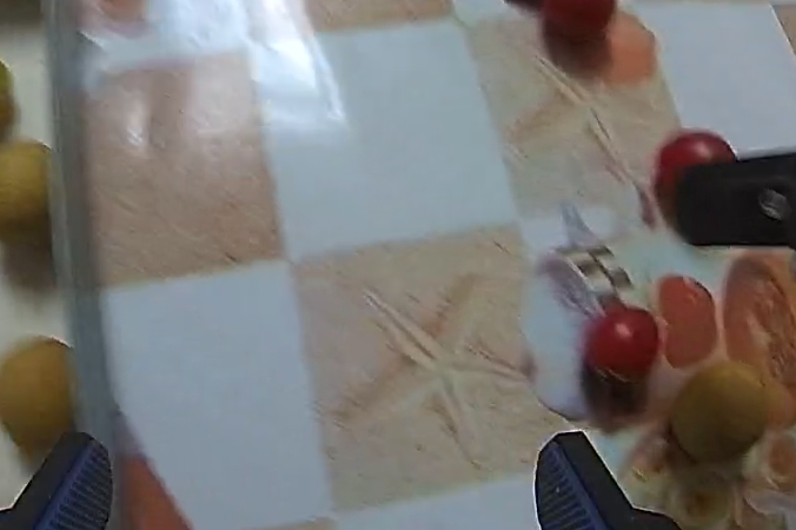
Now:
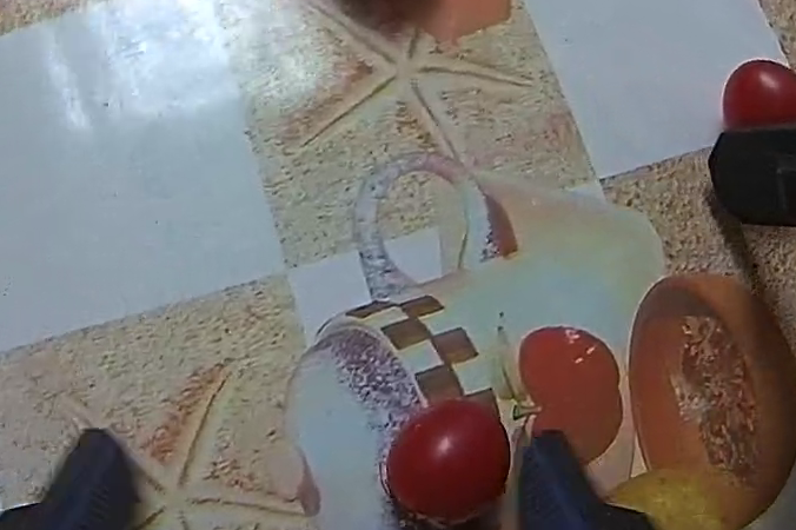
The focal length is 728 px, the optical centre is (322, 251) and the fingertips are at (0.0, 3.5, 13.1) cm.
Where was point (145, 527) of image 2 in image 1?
[419, 382]
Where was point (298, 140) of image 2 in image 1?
[523, 138]
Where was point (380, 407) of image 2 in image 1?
[575, 313]
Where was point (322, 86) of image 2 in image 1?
[537, 105]
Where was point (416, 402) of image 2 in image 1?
[596, 311]
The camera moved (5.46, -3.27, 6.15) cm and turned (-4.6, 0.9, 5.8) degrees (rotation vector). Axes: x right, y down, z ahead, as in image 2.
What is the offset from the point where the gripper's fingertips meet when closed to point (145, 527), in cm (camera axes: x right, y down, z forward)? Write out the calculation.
In image 1: (419, 382)
Lens distortion: large, but it mostly cancels out here
Corrected for the turn = (419, 382) rotated by (4.6, -0.9, -5.8) degrees = (416, 313)
Parallax in x = 416 - 145 = 271 px
Pixels from centre = 416 - 322 = 94 px
Depth = (focal length * move right - pixels from centre * move ahead) / parallax = (728 * 5.46 - 94 * 6.15) / 271 = (3974.88 - 578.1) / 271 = 3396.78 / 271 = 12.5 cm
Right of the camera ≈ -3.3 cm
Down from the camera ≈ 5.1 cm
Offset = (right, down, depth) - fingertips = (-3.3, 5.1, 12.5) - (0.0, 3.5, 13.1) = (-3.3, 1.6, -0.6) cm
Would the fingertips close on that exact spot? maybe
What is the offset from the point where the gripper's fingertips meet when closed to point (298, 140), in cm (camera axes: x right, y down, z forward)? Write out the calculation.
In image 1: (523, 138)
Lens distortion: small
Corrected for the turn = (523, 138) rotated by (4.6, -0.9, -5.8) degrees = (498, 58)
Parallax in x = 498 - 298 = 200 px
Pixels from centre = 498 - 322 = 176 px
Depth = (focal length * move right - pixels from centre * move ahead) / parallax = (728 * 5.46 - 176 * 6.15) / 200 = (3974.88 - 1082.4) / 200 = 2892.48 / 200 = 14.5 cm
Right of the camera = (x - centre x) * depth / focal length = (298 - 322) * 14.5 / 728 = -0.5 cm
Down from the camera = (y - centre y) * depth / focal length = (140 - 251) * 14.5 / 728 = -2.2 cm
Offset = (right, down, depth) - fingertips = (-0.5, -2.2, 14.5) - (0.0, 3.5, 13.1) = (-0.5, -5.7, 1.4) cm
Would the fingertips close on that exact spot? no
